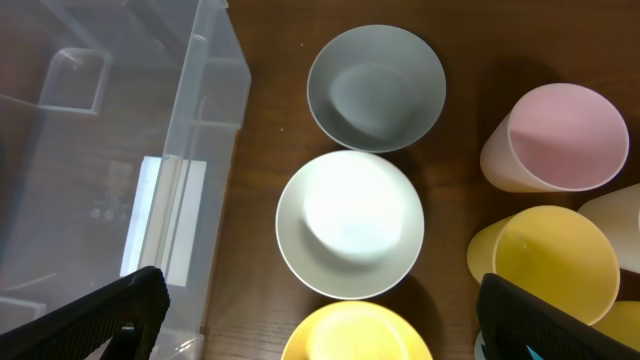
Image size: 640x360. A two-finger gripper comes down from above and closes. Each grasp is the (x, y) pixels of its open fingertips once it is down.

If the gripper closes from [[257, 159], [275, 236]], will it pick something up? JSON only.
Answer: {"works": false, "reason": "finger_hits_object"}

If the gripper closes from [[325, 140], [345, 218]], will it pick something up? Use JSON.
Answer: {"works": true}

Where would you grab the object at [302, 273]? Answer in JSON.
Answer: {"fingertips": [[369, 218], [425, 202]]}

